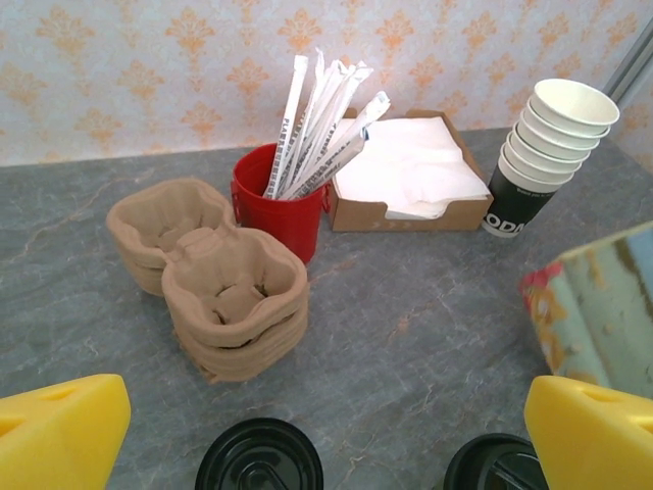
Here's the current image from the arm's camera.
**From the camera's perspective, should a hand pushing the lid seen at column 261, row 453 sideways away from the gripper start on its right or left side?**
right

**Sweeping your gaze down the frame from its upper edge, which would you notice first, the brown pulp cup carrier or the lid?**
the brown pulp cup carrier

